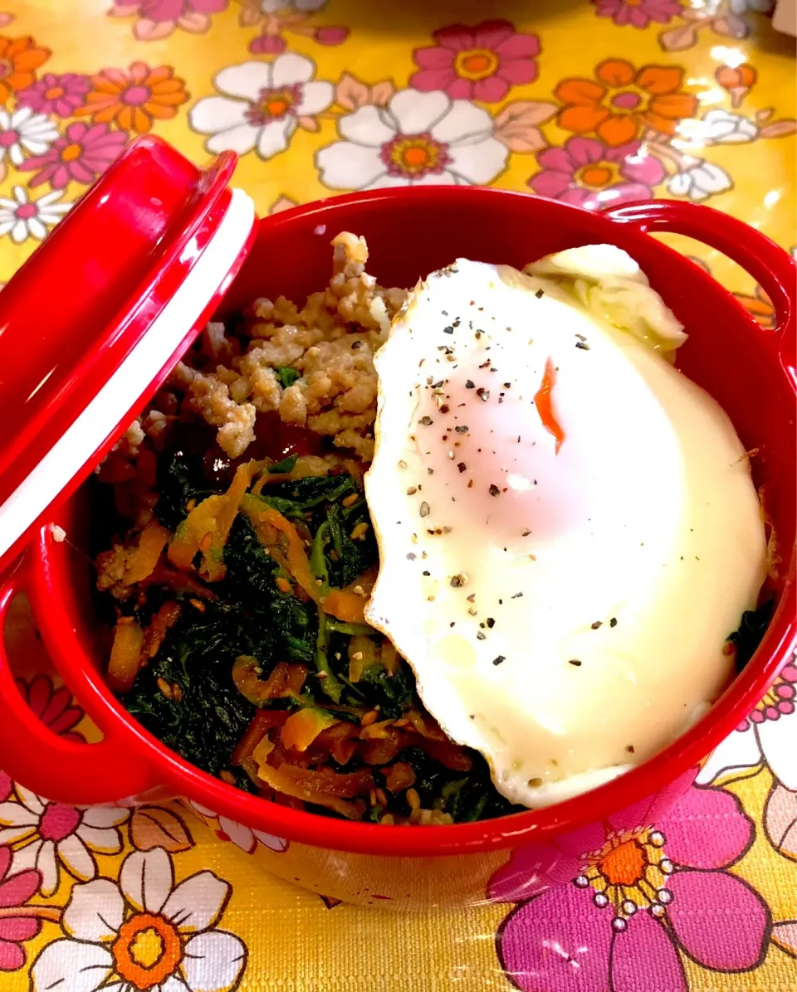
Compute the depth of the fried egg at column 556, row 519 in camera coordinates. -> 26.2cm
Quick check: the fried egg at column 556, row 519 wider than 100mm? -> nope
